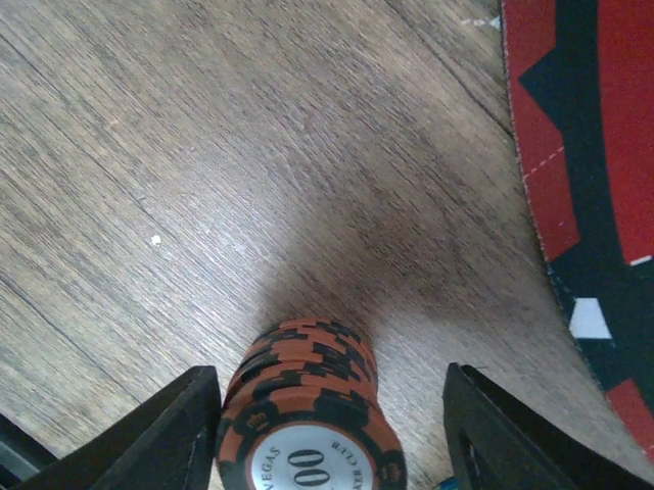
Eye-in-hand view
Between the bare wooden table near (154, 152) and point (477, 392), which is further from where the shot was taken?
Comparing the bare wooden table near (154, 152) and point (477, 392), the more distant object is the bare wooden table near (154, 152).

Between point (193, 256) and point (195, 469), which is further from where the shot was taken?
Comparing point (193, 256) and point (195, 469), the more distant object is point (193, 256).

Between point (69, 446) and point (237, 59), which is further from where the shot was taken?
Comparing point (69, 446) and point (237, 59), the more distant object is point (69, 446).

